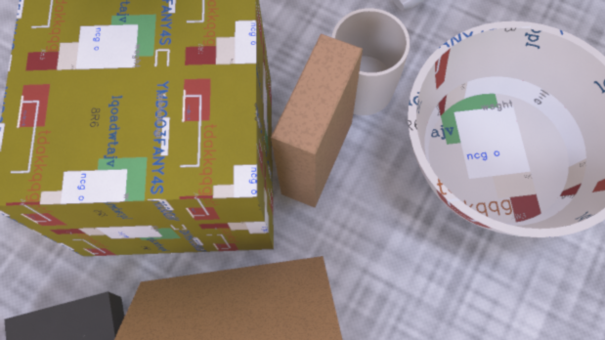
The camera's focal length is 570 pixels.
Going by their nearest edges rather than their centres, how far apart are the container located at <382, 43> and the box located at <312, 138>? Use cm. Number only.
0.4

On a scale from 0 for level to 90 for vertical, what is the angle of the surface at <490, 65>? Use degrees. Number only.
71

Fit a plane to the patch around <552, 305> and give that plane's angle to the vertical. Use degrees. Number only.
90

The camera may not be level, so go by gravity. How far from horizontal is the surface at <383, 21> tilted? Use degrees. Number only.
90

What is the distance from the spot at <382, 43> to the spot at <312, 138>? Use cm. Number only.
11.1

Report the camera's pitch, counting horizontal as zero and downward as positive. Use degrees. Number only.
70

